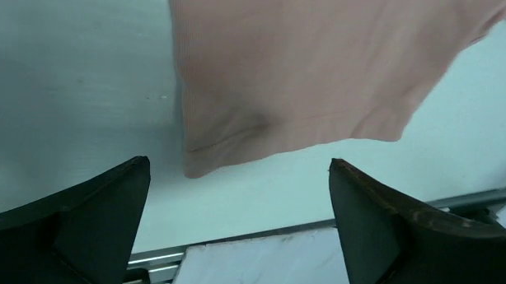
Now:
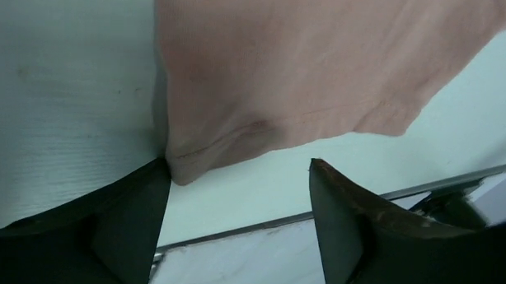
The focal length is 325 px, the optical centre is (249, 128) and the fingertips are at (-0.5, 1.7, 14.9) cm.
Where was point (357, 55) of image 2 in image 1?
[341, 68]
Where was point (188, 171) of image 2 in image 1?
[200, 165]
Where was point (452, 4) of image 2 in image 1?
[420, 21]
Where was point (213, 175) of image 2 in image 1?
[225, 173]
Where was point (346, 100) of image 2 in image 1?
[338, 107]
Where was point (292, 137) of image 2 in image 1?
[293, 141]
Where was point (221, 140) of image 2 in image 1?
[227, 139]
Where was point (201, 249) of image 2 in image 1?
[218, 249]
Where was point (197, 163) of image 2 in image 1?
[208, 158]
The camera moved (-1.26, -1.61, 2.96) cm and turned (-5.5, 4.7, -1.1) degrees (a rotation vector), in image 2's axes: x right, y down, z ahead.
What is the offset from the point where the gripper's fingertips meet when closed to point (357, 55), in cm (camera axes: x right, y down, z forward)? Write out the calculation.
In image 1: (341, 68)
Lens distortion: small
Corrected for the turn = (341, 68) rotated by (5.5, -4.7, 1.1) degrees = (316, 38)
Disparity in x = 316 − 357 = -41 px
Pixels from centre = 316 − 249 = 67 px
Depth = (focal length × move right − pixels from centre × move ahead) / disparity = (325 × (-1.26) − 67 × 2.96) / (-41) = (-409.5 − 198.32) / (-41) = -607.82 / (-41) = 14.8 cm
Right of the camera = (x − centre x) × depth / focal length = (357 − 249) × 14.8 / 325 = 4.9 cm
Down from the camera = (y − centre y) × depth / focal length = (55 − 128) × 14.8 / 325 = -3.3 cm
From the fingertips = (right, down, depth) − fingertips = (4.9, -3.3, 14.8) − (-0.5, 1.7, 14.9) = (5.4, -5.0, -0.1) cm
Would closing now pinch that exact spot? no
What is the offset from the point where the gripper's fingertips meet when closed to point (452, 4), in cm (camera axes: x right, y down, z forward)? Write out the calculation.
In image 1: (420, 21)
Lens distortion: small
Corrected for the turn = (420, 21) rotated by (5.5, -4.7, 1.1) degrees = (395, -7)
Disparity in x = 395 − 452 = -57 px
Pixels from centre = 395 − 249 = 146 px
Depth = (focal length × move right − pixels from centre × move ahead) / disparity = (325 × (-1.26) − 146 × 2.96) / (-57) = (-409.5 − 432.16) / (-57) = -841.66 / (-57) = 14.8 cm
Right of the camera ≈ 9.4 cm
Down from the camera ≈ -5.7 cm
From the fingertips = (right, down, depth) − fingertips = (9.4, -5.7, 14.8) − (-0.5, 1.7, 14.9) = (9.9, -7.4, -0.1) cm
Would closing now pinch that exact spot? no
